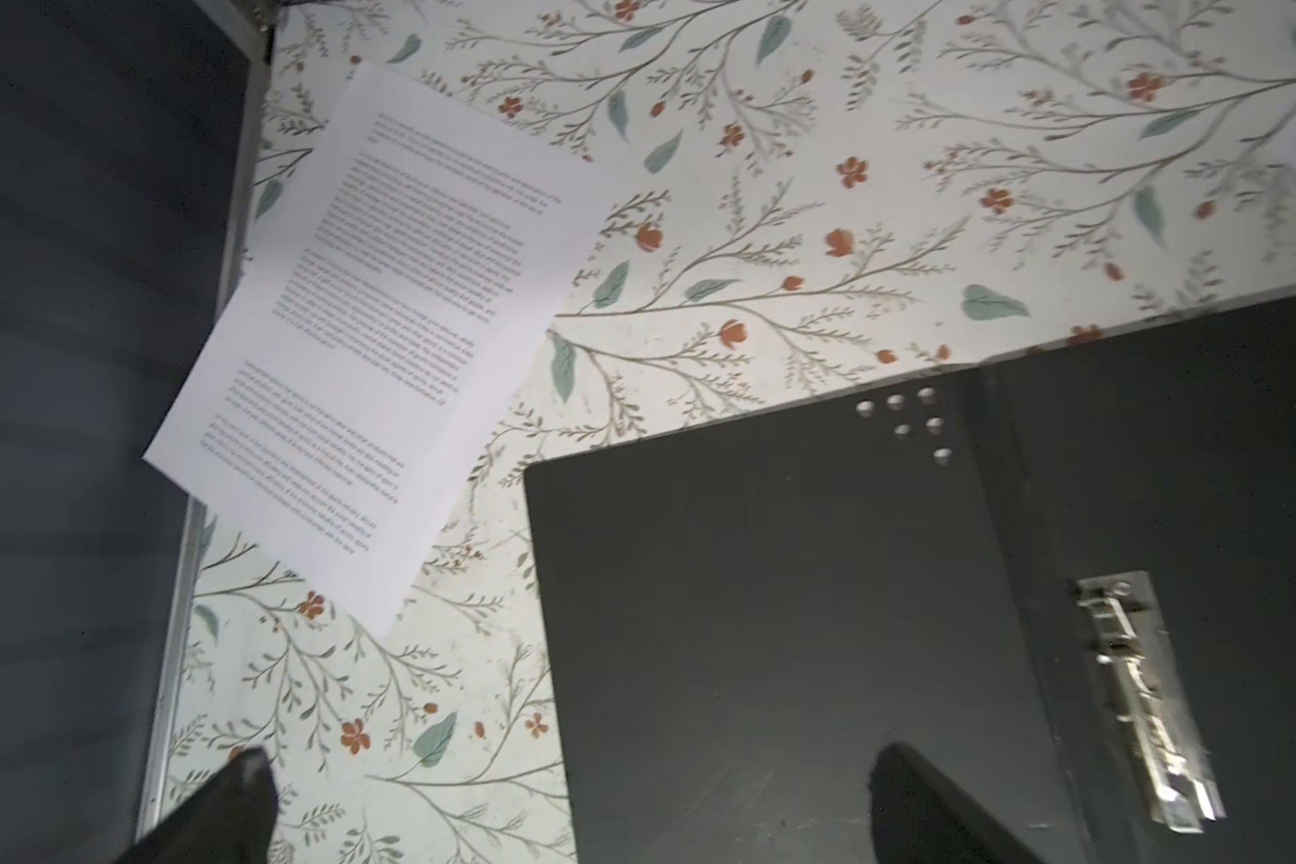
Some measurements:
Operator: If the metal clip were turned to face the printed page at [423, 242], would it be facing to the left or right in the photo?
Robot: left
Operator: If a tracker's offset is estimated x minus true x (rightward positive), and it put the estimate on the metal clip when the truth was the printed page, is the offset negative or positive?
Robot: positive
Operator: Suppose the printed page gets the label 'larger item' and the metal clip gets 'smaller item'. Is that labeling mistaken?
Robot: no
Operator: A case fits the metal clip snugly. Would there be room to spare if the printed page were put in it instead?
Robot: no
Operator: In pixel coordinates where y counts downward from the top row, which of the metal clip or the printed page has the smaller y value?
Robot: the printed page
